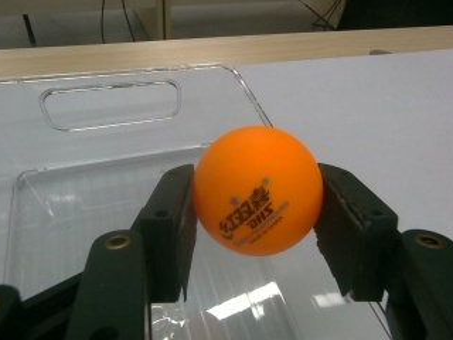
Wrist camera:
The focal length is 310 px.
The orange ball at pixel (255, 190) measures 3.3 cm across.
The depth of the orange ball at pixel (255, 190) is 6.8 cm.
